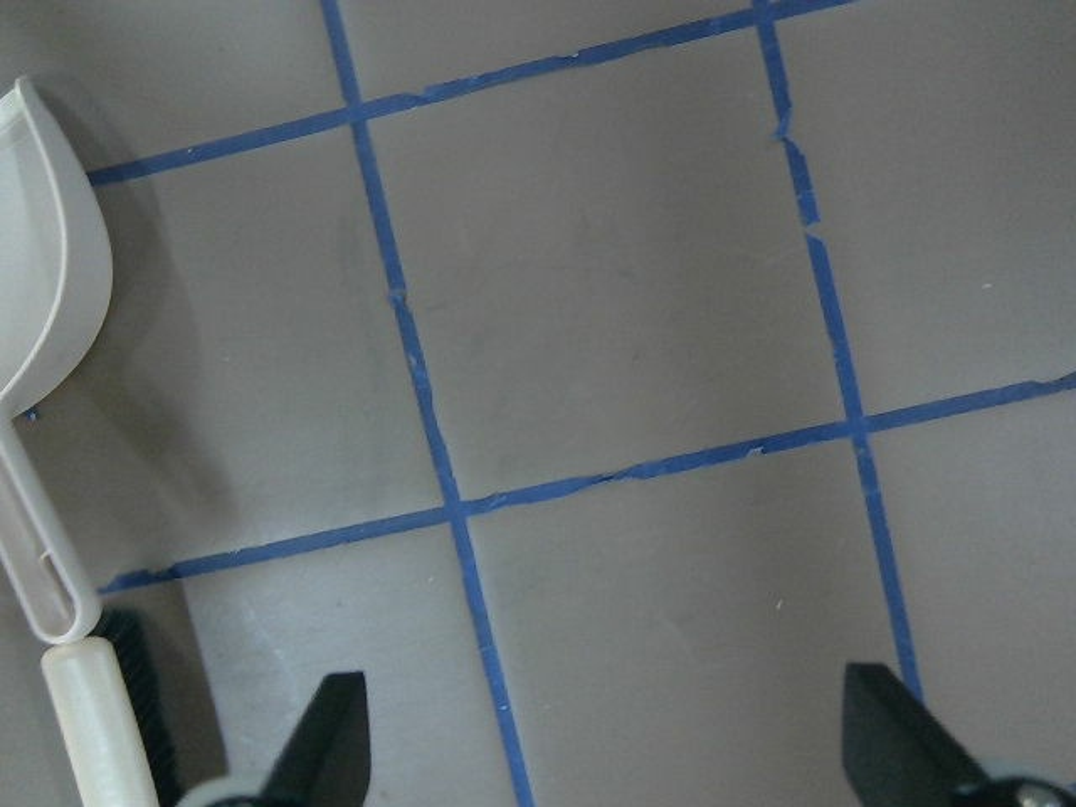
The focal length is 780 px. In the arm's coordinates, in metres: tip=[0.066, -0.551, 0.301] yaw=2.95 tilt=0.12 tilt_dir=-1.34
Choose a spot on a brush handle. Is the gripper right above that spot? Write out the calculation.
Brush handle: pixel (84, 680)
Where the gripper would land: (589, 500)
Gap right in the image ~ -0.277 m
Gap up in the image ~ -0.088 m
Image right, in the arm's axes = (cos(yaw), sin(yaw)) = (cos(2.95), sin(2.95)) = (-0.982, 0.190)
Image up, in the arm's axes = (-sin(yaw), cos(yaw)) = (-0.190, -0.982)
Move = gap right * image right + gap up * image up = -0.277 * (-0.982, 0.190) + (-0.088) * (-0.190, -0.982) = (0.289, 0.034) m
Goal = tip + move = (0.066, -0.551) + (0.289, 0.034) = (0.355, -0.517) m
Length of the move = sqrt(0.289**2 + 0.034**2) = 0.291 m
Lined up (within 0.02 m)? 0.291 >= 0.02, so no
